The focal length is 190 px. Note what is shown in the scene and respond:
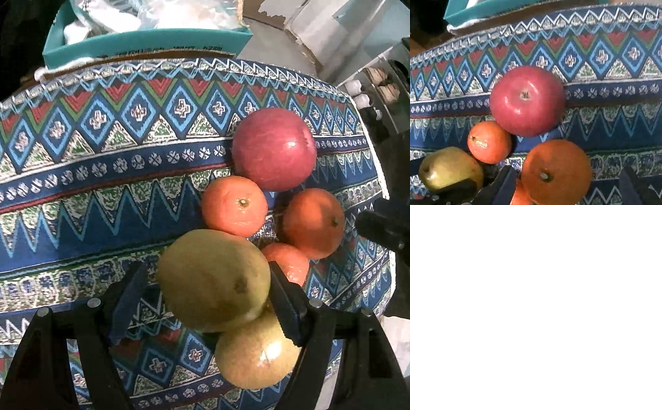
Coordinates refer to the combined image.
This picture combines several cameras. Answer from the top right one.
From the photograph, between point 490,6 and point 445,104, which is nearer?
point 445,104

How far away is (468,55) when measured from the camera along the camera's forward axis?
0.255 meters

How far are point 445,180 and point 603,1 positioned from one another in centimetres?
39.8

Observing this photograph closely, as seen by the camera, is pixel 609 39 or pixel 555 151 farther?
pixel 609 39

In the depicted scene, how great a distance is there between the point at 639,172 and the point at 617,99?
0.081m

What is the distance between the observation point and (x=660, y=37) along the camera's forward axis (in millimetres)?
179

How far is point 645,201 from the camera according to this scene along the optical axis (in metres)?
0.066

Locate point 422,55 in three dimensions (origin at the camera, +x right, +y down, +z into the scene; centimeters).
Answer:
(-21.1, -9.0, 30.4)

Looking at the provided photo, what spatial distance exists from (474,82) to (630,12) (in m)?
0.219

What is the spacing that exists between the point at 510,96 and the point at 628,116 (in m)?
0.118

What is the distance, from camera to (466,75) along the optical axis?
0.253m

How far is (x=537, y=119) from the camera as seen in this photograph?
0.544 ft

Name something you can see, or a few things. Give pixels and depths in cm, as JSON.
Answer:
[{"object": "red apple", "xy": [528, 101], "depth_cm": 16.3}, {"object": "smaller mandarin", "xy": [518, 204], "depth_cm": 15.9}]

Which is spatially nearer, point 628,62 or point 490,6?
point 628,62

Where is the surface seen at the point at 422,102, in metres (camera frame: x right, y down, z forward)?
(-0.189, -0.005, 0.281)

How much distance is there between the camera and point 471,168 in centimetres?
17.8

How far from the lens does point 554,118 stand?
174 millimetres

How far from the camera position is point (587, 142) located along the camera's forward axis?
0.191m
